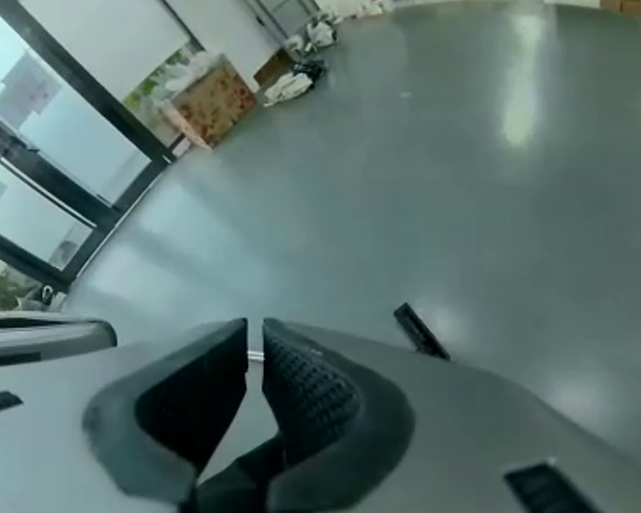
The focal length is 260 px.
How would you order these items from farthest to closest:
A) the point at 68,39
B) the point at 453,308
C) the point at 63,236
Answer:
the point at 63,236, the point at 68,39, the point at 453,308

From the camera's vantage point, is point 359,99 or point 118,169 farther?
point 118,169

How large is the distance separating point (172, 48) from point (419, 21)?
78.27 inches

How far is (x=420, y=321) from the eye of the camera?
0.686 meters

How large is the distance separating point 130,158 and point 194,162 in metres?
0.597

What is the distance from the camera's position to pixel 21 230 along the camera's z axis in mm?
1192

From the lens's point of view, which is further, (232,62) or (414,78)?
(232,62)

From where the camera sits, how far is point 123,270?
143.0 centimetres

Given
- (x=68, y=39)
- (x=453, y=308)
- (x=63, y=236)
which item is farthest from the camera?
(x=63, y=236)

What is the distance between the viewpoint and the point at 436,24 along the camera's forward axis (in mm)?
1305

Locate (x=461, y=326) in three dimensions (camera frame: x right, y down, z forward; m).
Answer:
(0.370, 0.192, 0.679)

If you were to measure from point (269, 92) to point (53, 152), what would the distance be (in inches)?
68.66

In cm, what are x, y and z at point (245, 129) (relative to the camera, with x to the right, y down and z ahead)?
(-50.9, -89.0, 162.0)

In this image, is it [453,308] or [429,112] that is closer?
[453,308]

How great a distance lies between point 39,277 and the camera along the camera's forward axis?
143.0 centimetres

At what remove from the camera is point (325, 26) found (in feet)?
5.579

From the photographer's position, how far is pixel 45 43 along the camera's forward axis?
0.706 meters

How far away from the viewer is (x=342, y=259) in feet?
2.960

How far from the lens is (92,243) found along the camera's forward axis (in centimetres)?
168.6

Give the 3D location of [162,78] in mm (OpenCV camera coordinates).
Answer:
(-1246, -1419, 1499)

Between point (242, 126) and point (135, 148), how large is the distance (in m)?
0.951

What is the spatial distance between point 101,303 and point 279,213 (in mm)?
1402

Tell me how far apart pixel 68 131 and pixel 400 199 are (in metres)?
2.230
